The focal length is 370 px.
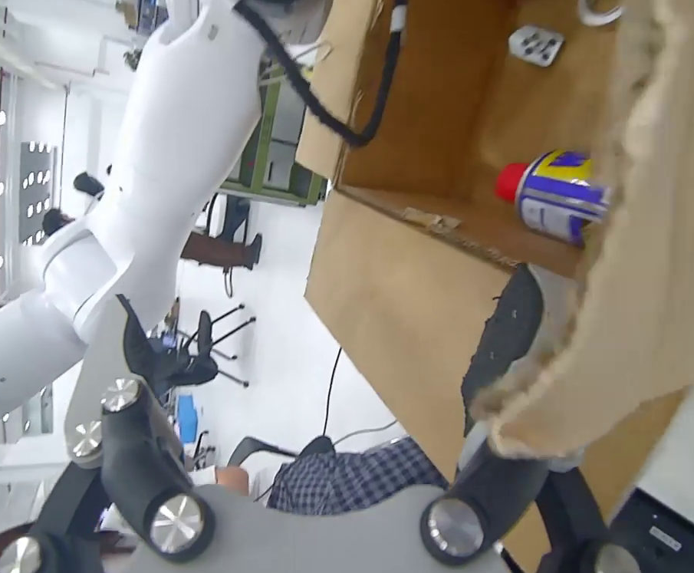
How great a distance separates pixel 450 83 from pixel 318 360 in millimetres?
1898

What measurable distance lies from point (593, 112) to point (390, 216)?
19.2 cm

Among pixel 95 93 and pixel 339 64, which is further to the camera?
pixel 95 93

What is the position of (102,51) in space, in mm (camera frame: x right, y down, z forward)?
(-3661, -3501, 4935)

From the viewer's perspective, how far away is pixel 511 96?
1.152ft

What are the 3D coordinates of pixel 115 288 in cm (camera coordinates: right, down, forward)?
(-19.5, 0.1, 29.3)

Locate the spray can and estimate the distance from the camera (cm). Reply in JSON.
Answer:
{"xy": [556, 195], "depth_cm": 24.8}

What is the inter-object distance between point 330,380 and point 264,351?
1023 millimetres

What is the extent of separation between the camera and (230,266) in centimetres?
296.4

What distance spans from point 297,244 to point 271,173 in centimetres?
55.8

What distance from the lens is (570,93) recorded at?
0.986 ft

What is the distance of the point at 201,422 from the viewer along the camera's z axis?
4.283 meters

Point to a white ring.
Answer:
(597, 14)

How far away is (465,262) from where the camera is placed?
205 millimetres

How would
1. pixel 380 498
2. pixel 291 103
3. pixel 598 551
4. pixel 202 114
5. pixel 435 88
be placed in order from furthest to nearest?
pixel 291 103
pixel 380 498
pixel 435 88
pixel 202 114
pixel 598 551

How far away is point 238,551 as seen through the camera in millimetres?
55

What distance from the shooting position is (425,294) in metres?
0.232

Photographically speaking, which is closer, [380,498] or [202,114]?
[202,114]

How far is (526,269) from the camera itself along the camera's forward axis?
0.096 metres
